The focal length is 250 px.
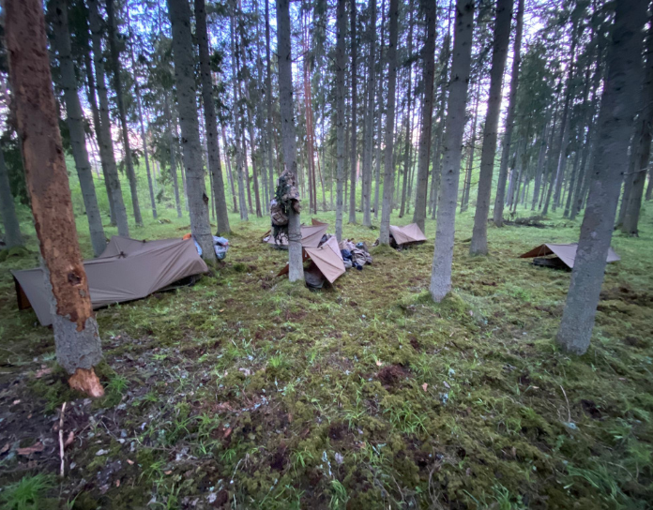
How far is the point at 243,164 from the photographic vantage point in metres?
18.0

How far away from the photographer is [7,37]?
71.2 inches

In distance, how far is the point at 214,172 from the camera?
9.65 metres

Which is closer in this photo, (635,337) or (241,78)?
(635,337)

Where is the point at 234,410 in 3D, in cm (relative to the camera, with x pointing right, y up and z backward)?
(-90, -150, -240)

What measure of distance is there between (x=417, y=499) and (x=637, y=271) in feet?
27.0

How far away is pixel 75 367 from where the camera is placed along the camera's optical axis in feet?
7.56

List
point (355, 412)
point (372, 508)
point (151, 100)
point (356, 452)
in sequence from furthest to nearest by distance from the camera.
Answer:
point (151, 100)
point (355, 412)
point (356, 452)
point (372, 508)

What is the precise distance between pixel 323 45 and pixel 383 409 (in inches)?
520

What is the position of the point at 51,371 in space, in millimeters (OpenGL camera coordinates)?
(-2750, -1167, -2471)

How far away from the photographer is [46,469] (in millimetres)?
1761

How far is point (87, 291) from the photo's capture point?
2.28 meters

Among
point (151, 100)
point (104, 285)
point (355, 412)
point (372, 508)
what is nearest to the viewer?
point (372, 508)

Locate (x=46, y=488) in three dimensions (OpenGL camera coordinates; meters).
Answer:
(-1.87, -1.56, -1.65)

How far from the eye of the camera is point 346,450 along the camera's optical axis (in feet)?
6.73

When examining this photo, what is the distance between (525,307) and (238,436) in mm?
4905

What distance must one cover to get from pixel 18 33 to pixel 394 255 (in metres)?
8.20

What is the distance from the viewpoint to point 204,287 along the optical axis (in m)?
5.41

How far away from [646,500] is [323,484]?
222 cm

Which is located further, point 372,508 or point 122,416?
point 122,416

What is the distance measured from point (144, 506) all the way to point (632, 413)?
163 inches

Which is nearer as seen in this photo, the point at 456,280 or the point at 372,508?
the point at 372,508

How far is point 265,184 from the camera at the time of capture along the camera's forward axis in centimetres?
1906
